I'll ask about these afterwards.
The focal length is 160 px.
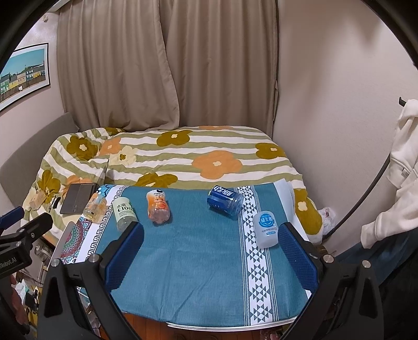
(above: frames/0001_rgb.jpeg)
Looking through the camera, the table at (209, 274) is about 31.0 cm away.
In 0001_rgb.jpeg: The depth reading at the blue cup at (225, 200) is 41.5 cm.
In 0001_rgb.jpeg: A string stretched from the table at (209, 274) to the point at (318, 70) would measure 113.9 cm.
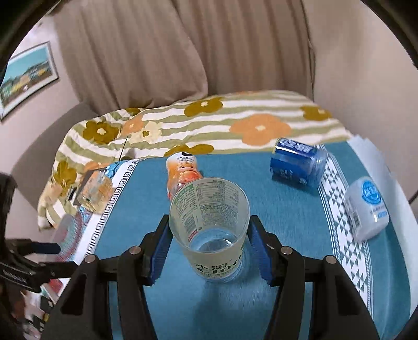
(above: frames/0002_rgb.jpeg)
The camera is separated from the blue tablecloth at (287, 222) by 20.2 cm.
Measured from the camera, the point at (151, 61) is 99.3 cm away.
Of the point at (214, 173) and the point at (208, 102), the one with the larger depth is the point at (208, 102).
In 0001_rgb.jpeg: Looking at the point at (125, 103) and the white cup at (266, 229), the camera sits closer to the white cup at (266, 229).
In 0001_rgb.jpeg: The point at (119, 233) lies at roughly 38.6 cm from the camera.
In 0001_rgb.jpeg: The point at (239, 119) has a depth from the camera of 148.8 cm.
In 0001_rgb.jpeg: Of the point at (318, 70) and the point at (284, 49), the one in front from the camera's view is the point at (318, 70).
